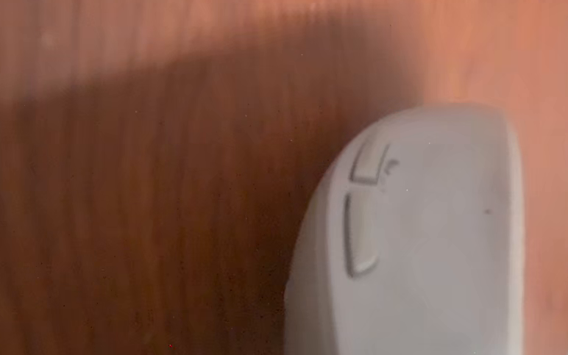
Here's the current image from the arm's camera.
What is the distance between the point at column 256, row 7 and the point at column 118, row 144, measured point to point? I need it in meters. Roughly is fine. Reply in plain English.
The distance separating the point at column 256, row 7 and the point at column 118, row 144 is roughly 0.03 m.
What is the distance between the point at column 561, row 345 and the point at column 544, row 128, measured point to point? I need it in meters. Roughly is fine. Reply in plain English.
The distance separating the point at column 561, row 345 and the point at column 544, row 128 is roughly 0.15 m.
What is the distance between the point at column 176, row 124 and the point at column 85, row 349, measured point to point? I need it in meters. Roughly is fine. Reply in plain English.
The distance separating the point at column 176, row 124 and the point at column 85, row 349 is roughly 0.04 m.
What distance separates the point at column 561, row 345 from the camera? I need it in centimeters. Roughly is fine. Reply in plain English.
The camera sees the point at column 561, row 345 at a depth of 29 cm.
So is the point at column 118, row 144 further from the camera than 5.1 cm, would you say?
Yes
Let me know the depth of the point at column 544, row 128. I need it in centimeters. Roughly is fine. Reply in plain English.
The point at column 544, row 128 sits 20 cm from the camera.
